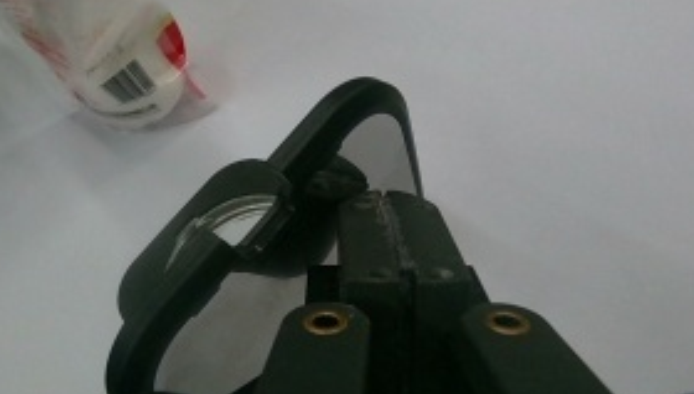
deeper of point [87, 140] and point [601, 350]: point [87, 140]
distance camera to point [6, 167]: 369 mm
viewer distance to point [625, 92]: 266 mm
deeper of point [271, 63] and point [658, 192]: point [271, 63]
lens-to-point [427, 6] distance: 340 mm
distance between point [427, 6] and point [271, 63]: 105 mm
